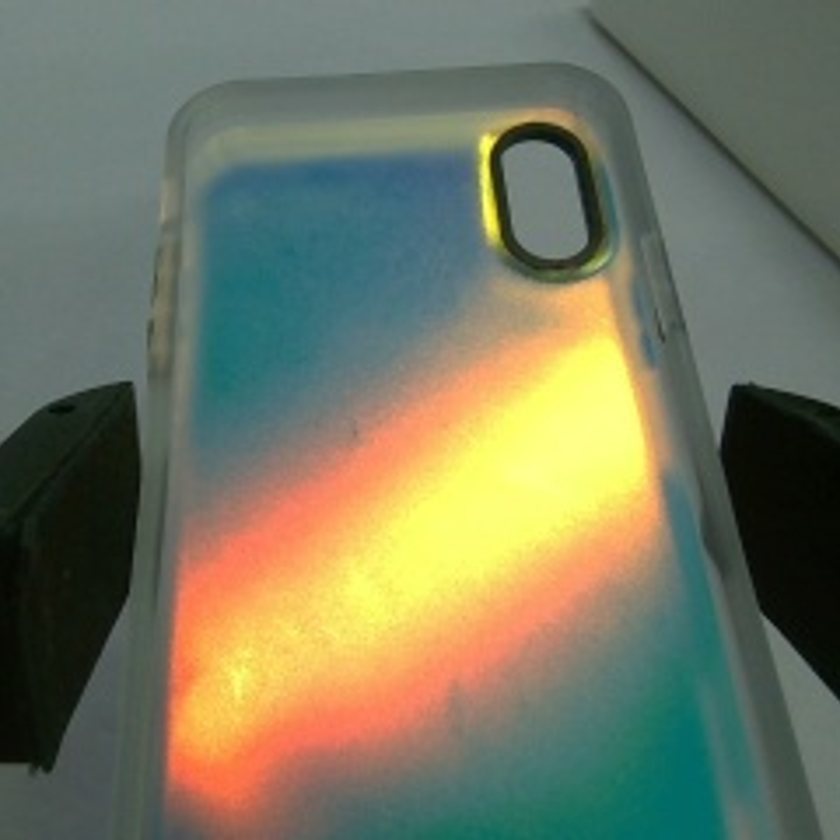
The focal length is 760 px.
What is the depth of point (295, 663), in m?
0.075
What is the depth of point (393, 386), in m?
0.088
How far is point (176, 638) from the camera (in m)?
0.077
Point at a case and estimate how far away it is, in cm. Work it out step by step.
Pixel: (414, 491)
Opposite edges: (145, 451), (712, 451)
Size in pixels = 712 − 145 = 567 px
Real size ≈ 6.5 cm
Distance = focal length × real size ÷ size in pixels = 760 × 6.5 ÷ 567 = 8.7 cm
